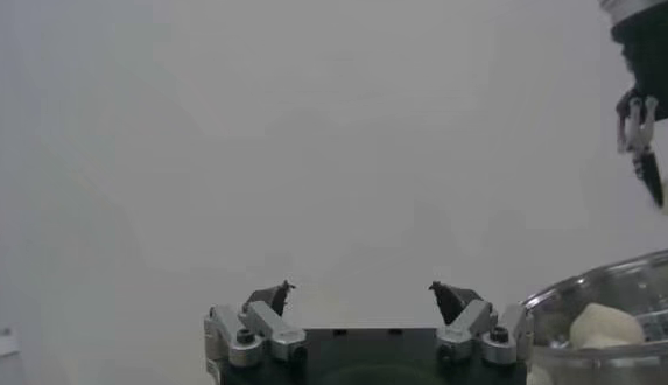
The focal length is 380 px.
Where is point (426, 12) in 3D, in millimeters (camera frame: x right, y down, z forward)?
(163, -317, 679)

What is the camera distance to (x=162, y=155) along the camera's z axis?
665mm

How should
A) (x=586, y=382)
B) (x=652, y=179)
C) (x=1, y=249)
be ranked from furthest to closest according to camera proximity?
1. (x=1, y=249)
2. (x=652, y=179)
3. (x=586, y=382)

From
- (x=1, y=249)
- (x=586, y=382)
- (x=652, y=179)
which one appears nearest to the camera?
(x=586, y=382)

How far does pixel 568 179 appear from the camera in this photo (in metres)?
0.672

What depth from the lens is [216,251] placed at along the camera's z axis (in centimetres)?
66.0

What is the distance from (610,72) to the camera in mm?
674

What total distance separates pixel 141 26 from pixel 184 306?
486 millimetres

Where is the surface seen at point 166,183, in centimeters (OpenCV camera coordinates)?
(-28.9, -1.5, 66.3)

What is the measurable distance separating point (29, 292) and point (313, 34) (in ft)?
2.160

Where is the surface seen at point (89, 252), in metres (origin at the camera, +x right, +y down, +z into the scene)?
(-0.421, 0.103, 0.659)

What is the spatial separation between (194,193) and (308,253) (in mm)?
222

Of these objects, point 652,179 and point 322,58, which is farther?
point 322,58

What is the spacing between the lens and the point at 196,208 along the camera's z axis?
66.3 cm

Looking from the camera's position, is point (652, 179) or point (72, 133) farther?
point (72, 133)

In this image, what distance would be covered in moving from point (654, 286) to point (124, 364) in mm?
807

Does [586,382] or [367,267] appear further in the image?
[367,267]

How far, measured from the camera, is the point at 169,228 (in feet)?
2.169

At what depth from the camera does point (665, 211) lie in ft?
1.239

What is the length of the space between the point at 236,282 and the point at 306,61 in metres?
0.401

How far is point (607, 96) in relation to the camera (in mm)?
672

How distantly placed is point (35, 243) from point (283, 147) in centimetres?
45.7

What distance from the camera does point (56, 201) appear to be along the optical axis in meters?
0.661
